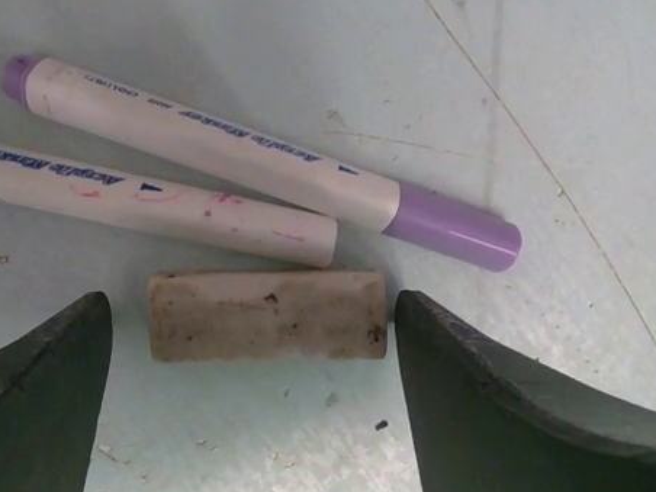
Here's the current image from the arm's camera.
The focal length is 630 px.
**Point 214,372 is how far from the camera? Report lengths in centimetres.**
Roughly 15.3 centimetres from the viewpoint.

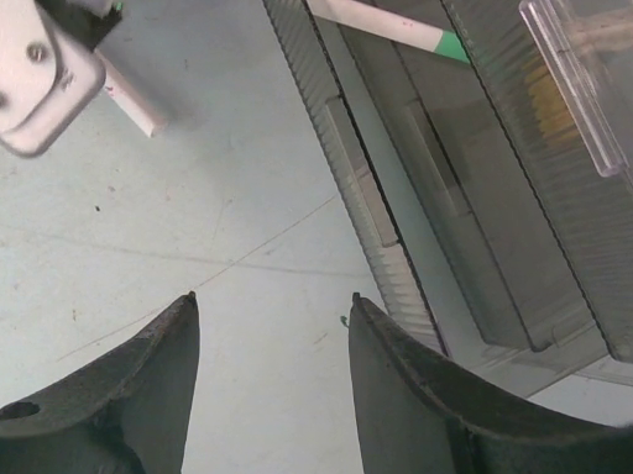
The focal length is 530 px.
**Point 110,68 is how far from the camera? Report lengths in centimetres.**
Roughly 31.2 centimetres from the viewpoint.

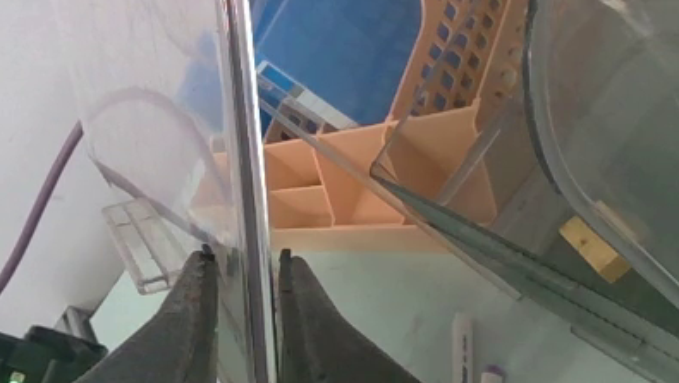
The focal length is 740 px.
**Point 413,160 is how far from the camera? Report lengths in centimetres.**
Roughly 56.3 centimetres from the viewpoint.

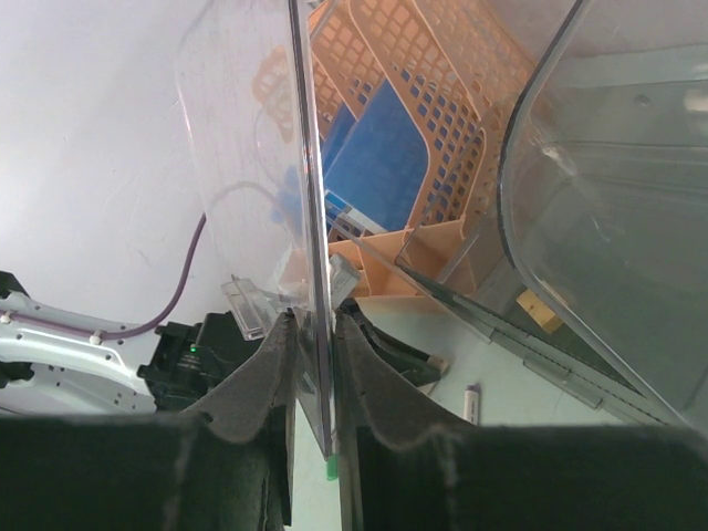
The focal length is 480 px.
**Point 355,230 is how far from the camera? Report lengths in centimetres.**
Roughly 64.3 centimetres from the viewpoint.

